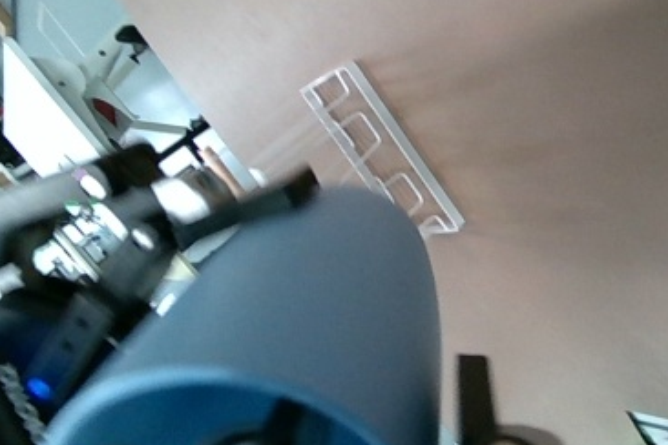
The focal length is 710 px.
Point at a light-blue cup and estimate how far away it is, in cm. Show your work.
Pixel: (309, 310)
Opposite edges: (97, 372), (438, 385)
Apparent size = sqrt((438 - 97)^2 + (385 - 372)^2) = 341 px
Real size ≈ 7.0 cm
Depth = focal length * real size / apparent size = 710 * 7.0 / 341 = 14.6 cm
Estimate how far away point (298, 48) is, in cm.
87.1
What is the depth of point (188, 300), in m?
0.154
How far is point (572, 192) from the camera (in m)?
0.676
